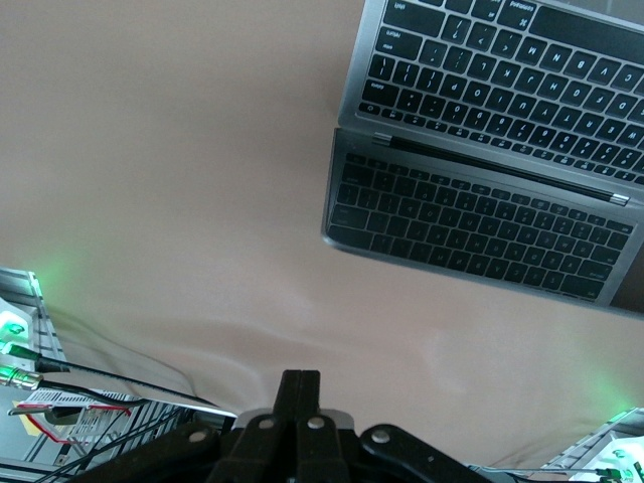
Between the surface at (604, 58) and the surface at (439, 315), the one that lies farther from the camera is the surface at (439, 315).
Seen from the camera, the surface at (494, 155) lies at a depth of 32.6 centimeters.
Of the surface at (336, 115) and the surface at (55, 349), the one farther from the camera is the surface at (55, 349).
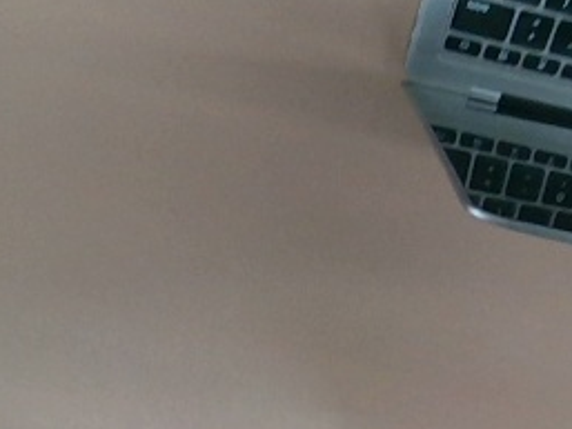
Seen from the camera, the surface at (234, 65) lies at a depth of 42.3 centimeters.
